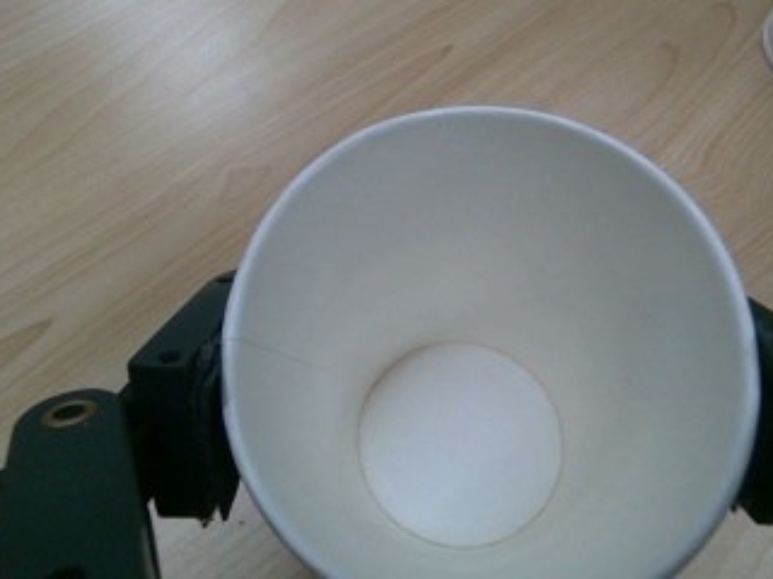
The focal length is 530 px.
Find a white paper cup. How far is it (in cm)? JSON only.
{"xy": [493, 363], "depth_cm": 13.0}
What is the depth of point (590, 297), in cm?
8.8
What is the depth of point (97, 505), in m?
0.052
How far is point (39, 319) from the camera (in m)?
0.156
